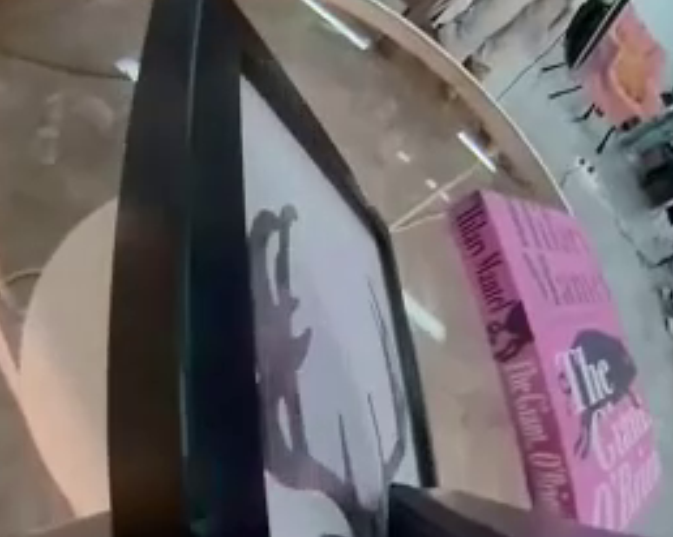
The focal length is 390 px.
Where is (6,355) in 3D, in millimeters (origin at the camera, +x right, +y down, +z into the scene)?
(-441, 113, 421)

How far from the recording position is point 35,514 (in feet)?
1.208

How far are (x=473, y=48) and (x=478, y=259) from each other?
5.209ft

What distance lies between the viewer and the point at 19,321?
44.7 centimetres

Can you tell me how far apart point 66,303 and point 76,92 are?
20.37 inches

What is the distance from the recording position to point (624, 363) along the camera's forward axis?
27.3 centimetres

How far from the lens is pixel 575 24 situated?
119.7 cm

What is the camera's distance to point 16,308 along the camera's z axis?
1.477 feet

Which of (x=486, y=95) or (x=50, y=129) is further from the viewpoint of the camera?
(x=50, y=129)

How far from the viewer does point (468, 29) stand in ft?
4.569

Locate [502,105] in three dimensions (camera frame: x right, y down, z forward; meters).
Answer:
(0.787, -0.775, 1.759)

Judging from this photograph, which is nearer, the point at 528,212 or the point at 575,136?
the point at 528,212

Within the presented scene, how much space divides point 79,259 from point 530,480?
1.385 ft

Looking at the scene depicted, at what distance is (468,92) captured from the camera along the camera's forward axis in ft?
1.314

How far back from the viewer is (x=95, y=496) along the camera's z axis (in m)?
0.289

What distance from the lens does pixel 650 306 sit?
200.0cm

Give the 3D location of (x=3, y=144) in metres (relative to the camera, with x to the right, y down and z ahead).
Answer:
(-0.537, -0.212, 0.510)

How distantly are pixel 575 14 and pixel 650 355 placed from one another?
163.1cm

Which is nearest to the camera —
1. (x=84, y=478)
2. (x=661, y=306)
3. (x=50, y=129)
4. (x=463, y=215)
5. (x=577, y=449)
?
(x=577, y=449)

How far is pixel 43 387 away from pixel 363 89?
1.404 feet

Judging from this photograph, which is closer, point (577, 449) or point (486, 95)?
point (577, 449)

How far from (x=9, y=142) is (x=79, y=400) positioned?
49.9 cm

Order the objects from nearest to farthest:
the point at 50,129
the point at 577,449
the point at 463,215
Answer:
the point at 577,449, the point at 463,215, the point at 50,129
